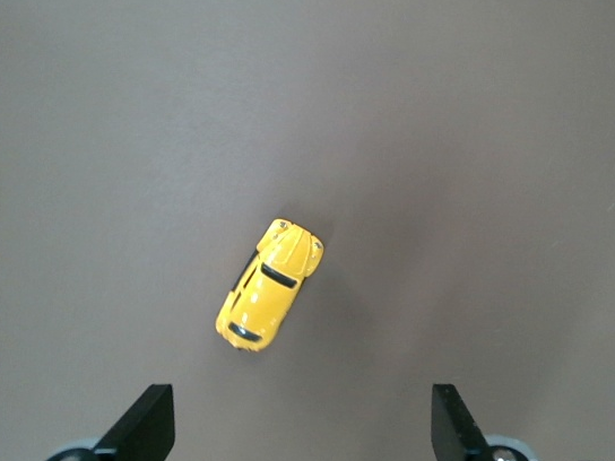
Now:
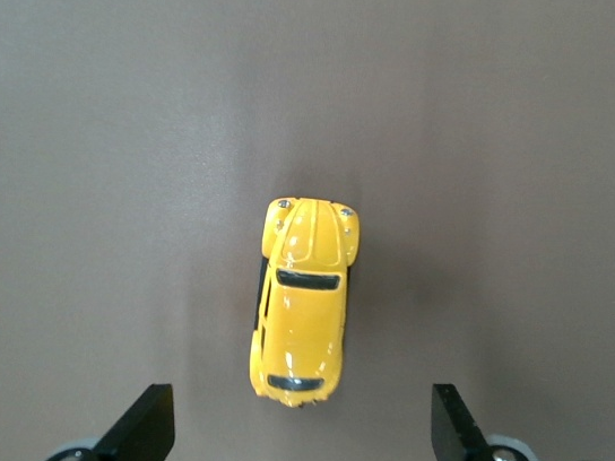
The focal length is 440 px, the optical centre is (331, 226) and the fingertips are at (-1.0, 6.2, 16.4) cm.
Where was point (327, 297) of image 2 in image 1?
[285, 291]
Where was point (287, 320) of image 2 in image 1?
[255, 294]
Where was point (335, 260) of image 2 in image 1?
[298, 271]
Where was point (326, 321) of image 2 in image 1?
[277, 305]
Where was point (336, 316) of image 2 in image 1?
[285, 305]
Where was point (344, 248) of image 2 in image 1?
[307, 265]
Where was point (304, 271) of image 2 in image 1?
[278, 270]
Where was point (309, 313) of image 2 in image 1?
[269, 296]
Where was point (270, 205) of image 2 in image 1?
[274, 221]
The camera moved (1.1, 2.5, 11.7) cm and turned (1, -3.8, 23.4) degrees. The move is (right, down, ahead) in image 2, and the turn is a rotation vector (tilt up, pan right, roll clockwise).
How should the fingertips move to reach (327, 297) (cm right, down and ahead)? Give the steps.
Match in image 1: (285, 291)
Lens distortion: small, but the parallax is too slight for a reliable depth
Depth: about 19.9 cm
Right of the camera = (x - centre x) * depth / focal length = (327 - 331) * 19.9 / 440 = -0.2 cm
Down from the camera = (y - centre y) * depth / focal length = (297 - 226) * 19.9 / 440 = 3.2 cm
From the fingertips = (right, down, depth) - fingertips = (-0.2, 3.2, 19.9) - (-1.0, 6.2, 16.4) = (0.8, -3.0, 3.5) cm
Between the fingers? no
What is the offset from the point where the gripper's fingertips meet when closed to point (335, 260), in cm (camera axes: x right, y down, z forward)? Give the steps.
Match in image 1: (298, 271)
Lens distortion: small
Corrected for the turn = (298, 271) rotated by (-1, 3.8, -23.4) degrees = (349, 282)
Shift in y = 282 - 260 = 22 px
Pixels from centre = 282 - 226 = 56 px
Depth = (focal length * move down - pixels from centre * move ahead) / shift = (440 * 2.5 - 56 * 11.7) / 22 = (1100 - 655.2) / 22 = 444.8 / 22 = 20.2 cm
Right of the camera = (x - centre x) * depth / focal length = (335 - 331) * 20.2 / 440 = 0.2 cm
Down from the camera = (y - centre y) * depth / focal length = (260 - 226) * 20.2 / 440 = 1.6 cm
From the fingertips = (right, down, depth) - fingertips = (0.2, 1.6, 20.2) - (-1.0, 6.2, 16.4) = (1.2, -4.6, 3.8) cm
Between the fingers? no
